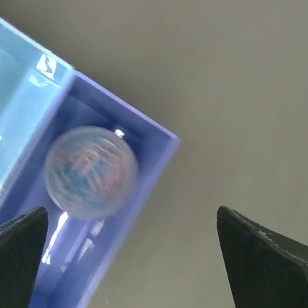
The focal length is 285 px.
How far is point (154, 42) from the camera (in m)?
0.241
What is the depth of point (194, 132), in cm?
26.0
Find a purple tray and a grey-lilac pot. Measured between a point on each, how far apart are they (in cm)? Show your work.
Purple tray: pixel (102, 250), depth ≈ 18.8 cm
Grey-lilac pot: pixel (91, 172), depth ≈ 19.5 cm
Difference across the image ≈ 5.3 cm
Depth difference = 19.5 - 18.8 = 0.7 cm
Total distance = sqrt(difference across the image^2 + depth difference^2) = sqrt(5.3^2 + 0.7^2) = 5.3 cm
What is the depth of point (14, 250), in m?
0.111
